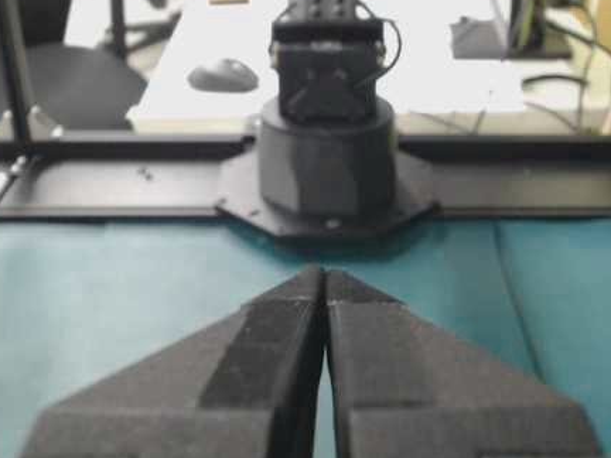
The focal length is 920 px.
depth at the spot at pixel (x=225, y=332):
11.7 centimetres
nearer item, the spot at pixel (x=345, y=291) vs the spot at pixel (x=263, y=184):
The spot at pixel (x=345, y=291)
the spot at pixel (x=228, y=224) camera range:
70.9 centimetres
